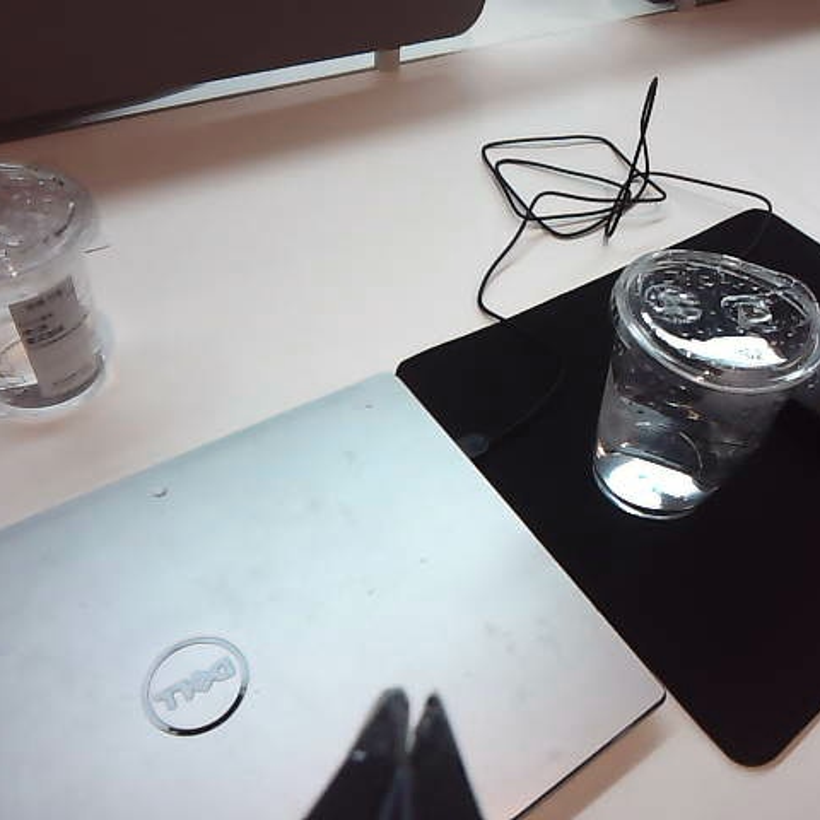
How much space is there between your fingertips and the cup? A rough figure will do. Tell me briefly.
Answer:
Something like 26 cm.
